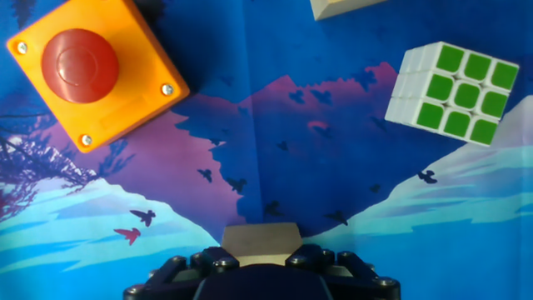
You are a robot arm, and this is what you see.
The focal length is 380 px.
Prompt: Identify the orange square and give its position relative to the camera as x, y, z in m, using the axes x forward, y left, z up.
Response: (0.227, 0.101, 0.016)

